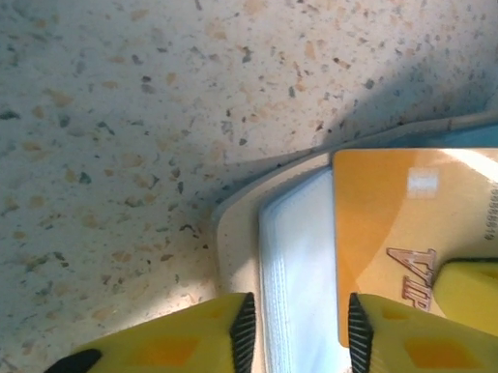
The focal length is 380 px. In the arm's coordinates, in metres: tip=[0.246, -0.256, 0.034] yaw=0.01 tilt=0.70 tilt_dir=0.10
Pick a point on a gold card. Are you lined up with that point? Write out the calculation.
Gold card: pixel (413, 215)
Going straight down, the gripper lands at: (253, 269)
Offset right in the picture ~ 0.047 m
Offset up in the picture ~ 0.010 m
Picture right, in the arm's axes = (cos(yaw), sin(yaw)) = (cos(0.01), sin(0.01)) = (1.000, 0.010)
Picture up, in the arm's axes = (-sin(yaw), cos(yaw)) = (-0.010, 1.000)
Move = offset right * picture right + offset up * picture up = 0.047 * (1.000, 0.010) + 0.010 * (-0.010, 1.000) = (0.047, 0.010) m
Goal = tip + move = (0.246, -0.256) + (0.047, 0.010) = (0.293, -0.246) m
Length of the move = sqrt(0.047**2 + 0.010**2) = 0.048 m
Lined up (within 0.02 m)? 0.048 >= 0.02, so no
